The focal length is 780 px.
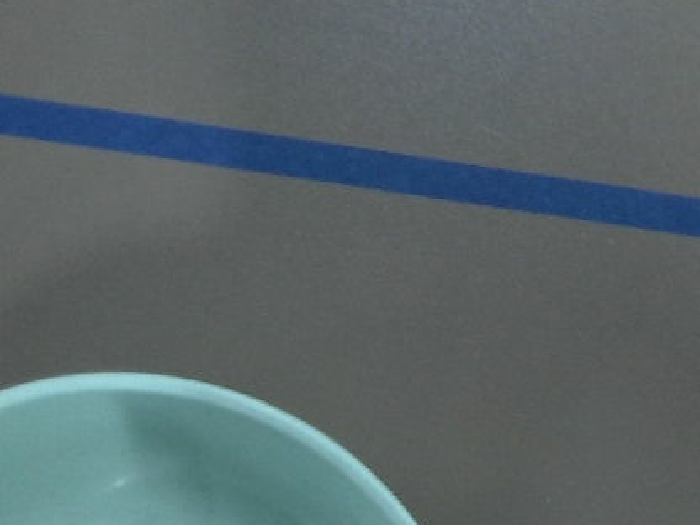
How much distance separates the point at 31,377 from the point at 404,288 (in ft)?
0.315

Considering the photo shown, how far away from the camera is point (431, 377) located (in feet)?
0.640

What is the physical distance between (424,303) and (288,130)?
5.6 cm

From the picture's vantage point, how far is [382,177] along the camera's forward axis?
0.646ft

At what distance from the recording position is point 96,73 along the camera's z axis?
0.200m

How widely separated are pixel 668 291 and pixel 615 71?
5.8 centimetres

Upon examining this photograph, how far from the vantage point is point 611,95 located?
0.642 feet

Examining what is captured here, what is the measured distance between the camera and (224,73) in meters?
0.199

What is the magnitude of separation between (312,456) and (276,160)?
0.243 feet

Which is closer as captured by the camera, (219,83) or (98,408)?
(98,408)

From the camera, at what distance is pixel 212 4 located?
0.200m

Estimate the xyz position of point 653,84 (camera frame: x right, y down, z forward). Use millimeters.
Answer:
(78, -46, 196)

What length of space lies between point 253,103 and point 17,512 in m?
0.110

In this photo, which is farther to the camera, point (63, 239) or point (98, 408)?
point (63, 239)

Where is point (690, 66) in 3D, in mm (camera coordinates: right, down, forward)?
(87, -50, 195)

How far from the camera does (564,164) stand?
196 millimetres

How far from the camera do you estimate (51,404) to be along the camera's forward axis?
16.3cm

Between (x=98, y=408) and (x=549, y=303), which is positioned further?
(x=549, y=303)

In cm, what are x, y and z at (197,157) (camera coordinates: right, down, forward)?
(-3.8, -2.6, 19.9)

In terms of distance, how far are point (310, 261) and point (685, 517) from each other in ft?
0.382

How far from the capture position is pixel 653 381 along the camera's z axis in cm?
19.3
